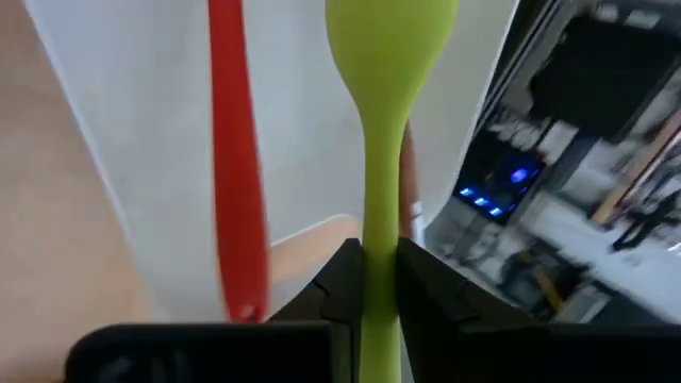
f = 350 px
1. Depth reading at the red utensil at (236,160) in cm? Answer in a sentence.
The red utensil at (236,160) is at a depth of 11 cm.
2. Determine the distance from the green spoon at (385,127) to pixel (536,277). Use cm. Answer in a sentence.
The direct distance between the green spoon at (385,127) and pixel (536,277) works out to 265 cm.
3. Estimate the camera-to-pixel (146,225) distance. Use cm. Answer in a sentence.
Pixel (146,225) appears at a camera distance of 10 cm.
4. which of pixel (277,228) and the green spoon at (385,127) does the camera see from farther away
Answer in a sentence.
Of pixel (277,228) and the green spoon at (385,127), the more distant from the viewpoint is pixel (277,228).
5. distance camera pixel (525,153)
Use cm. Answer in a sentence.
Measured from the camera, pixel (525,153) is 178 cm away.
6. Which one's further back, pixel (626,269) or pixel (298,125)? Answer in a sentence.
Of pixel (626,269) and pixel (298,125), the camera is farther from pixel (626,269).
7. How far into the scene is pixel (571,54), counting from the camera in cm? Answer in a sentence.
Along the camera's viewing axis, pixel (571,54) is 144 cm out.
